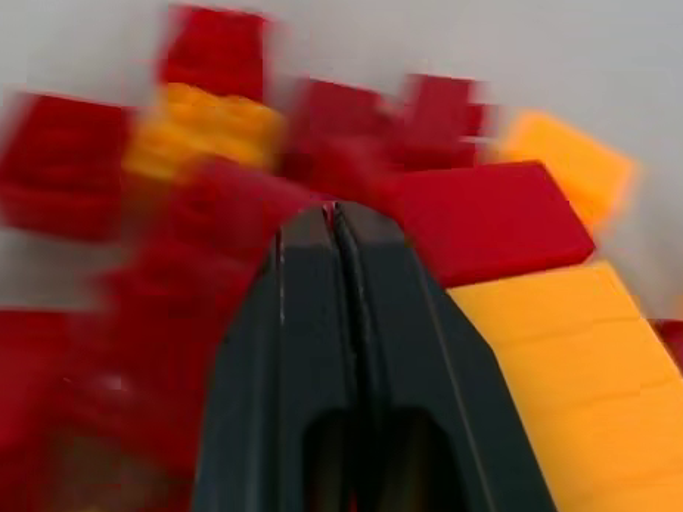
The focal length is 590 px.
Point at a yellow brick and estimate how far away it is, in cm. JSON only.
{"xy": [593, 173], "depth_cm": 15.2}
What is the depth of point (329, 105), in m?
0.17
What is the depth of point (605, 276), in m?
0.11
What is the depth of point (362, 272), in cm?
7.1
